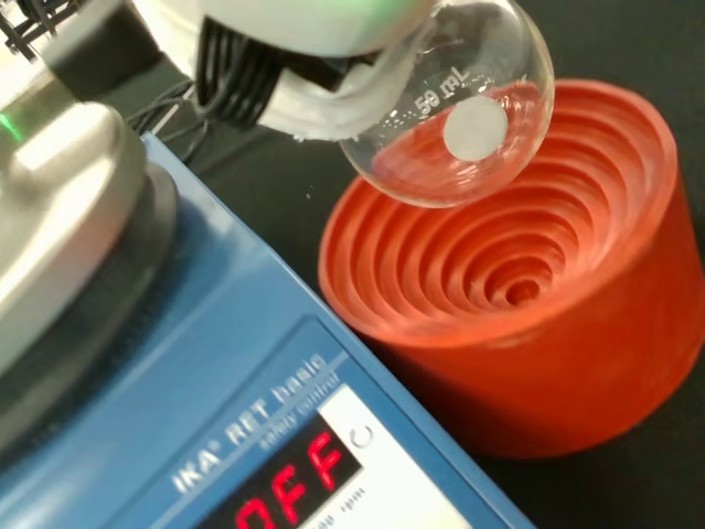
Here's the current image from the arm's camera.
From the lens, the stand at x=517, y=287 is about 19.9 centimeters away.
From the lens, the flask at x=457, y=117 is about 15.8 centimeters away.
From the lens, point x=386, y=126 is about 16.3 centimeters away.
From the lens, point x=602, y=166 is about 17.8 centimeters away.
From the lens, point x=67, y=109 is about 20.2 centimeters away.
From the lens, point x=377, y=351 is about 16.1 centimeters away.
